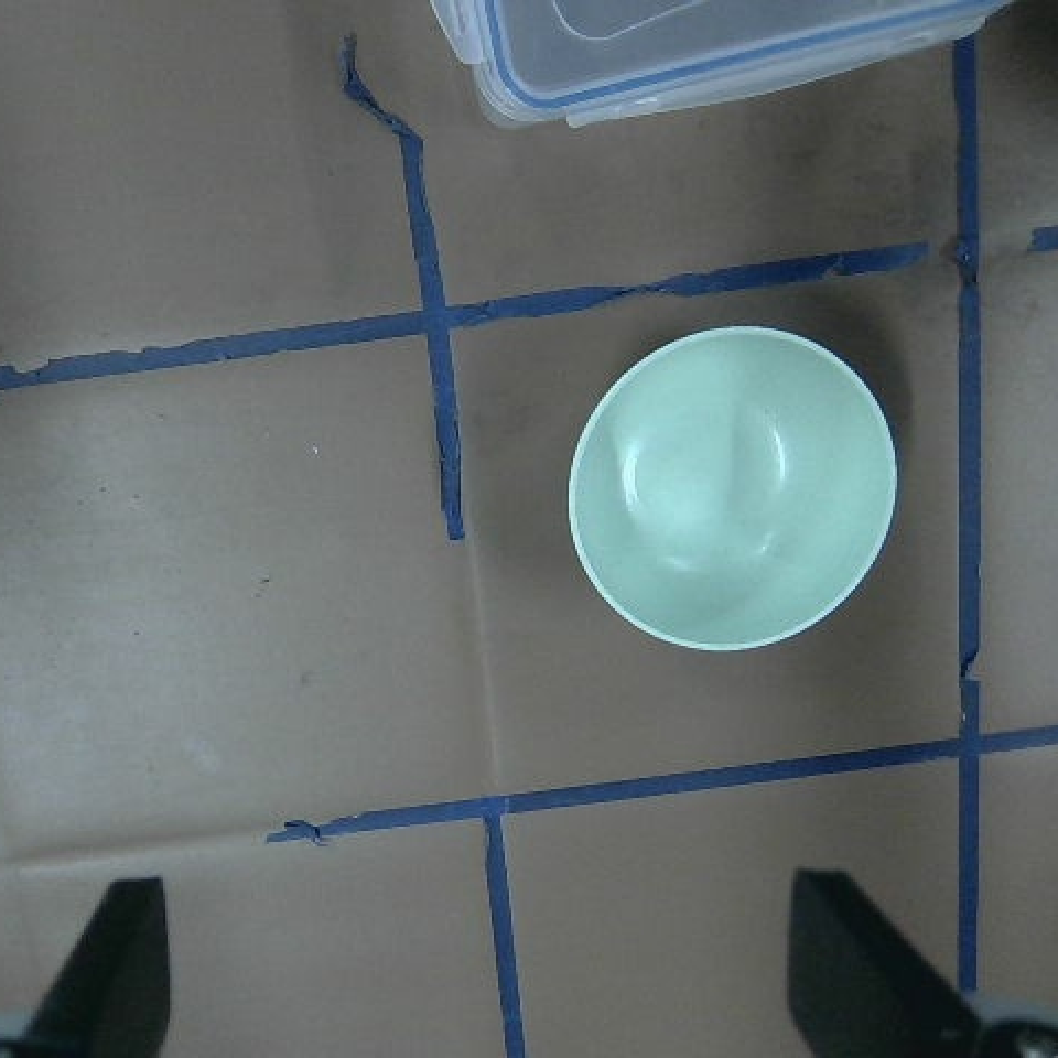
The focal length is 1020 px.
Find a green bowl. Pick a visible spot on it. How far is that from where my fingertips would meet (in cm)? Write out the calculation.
Where the fingertips would meet: pixel (474, 905), depth ≈ 16.0 cm
Green bowl: pixel (732, 479), depth ≈ 47.0 cm
Ahead = object depth − fingertip depth = 47.0 − 16.0 = 31.0 cm
Right of the fingertips ≈ 14.0 cm
Down from the fingertips ≈ -8.0 cm
Distance = √(ahead² + right² + down²) = √(31.0² + 14.0² + (-8.0)²) = 34.9 cm
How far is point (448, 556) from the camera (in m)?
0.480
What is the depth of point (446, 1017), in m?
0.535
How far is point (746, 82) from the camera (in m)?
0.372
